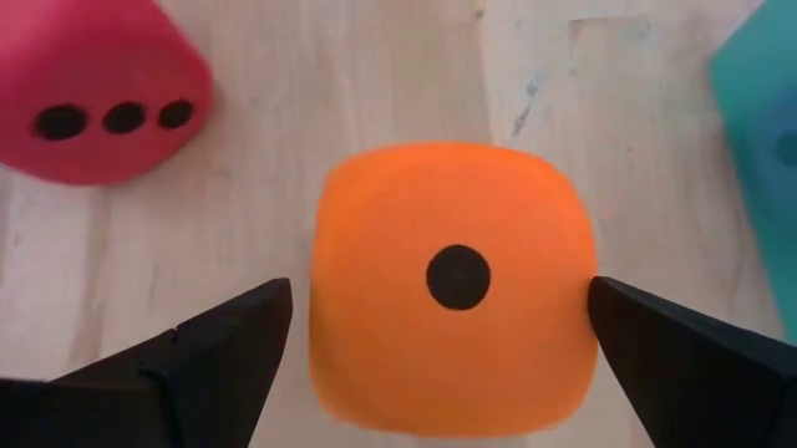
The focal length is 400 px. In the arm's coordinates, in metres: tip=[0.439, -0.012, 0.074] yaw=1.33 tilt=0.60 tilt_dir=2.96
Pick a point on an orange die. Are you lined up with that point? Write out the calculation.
Orange die: at (450, 289)
Where the gripper would land if lowered straight down: (440, 297)
Offset right in the image ≈ 0.002 m
Offset up in the image ≈ 0.001 m
Image right, in the arm's axes = (cos(yaw), sin(yaw)) = (cos(1.33), sin(1.33)) = (0.238, 0.971)
Image up, in the arm's axes = (-sin(yaw), cos(yaw)) = (-0.971, 0.238)
Move = offset right × image right + offset up × image up = 0.002 × (0.238, 0.971) + 0.001 × (-0.971, 0.238) = (0.000, 0.002) m
New position = tip + move = (0.439, -0.012) + (0.000, 0.002) = (0.439, -0.010) m
Length of the move = √(0.000² + 0.002²) = 0.002 m
Lined up (within 0.02 m)? 0.002 < 0.02, so yes
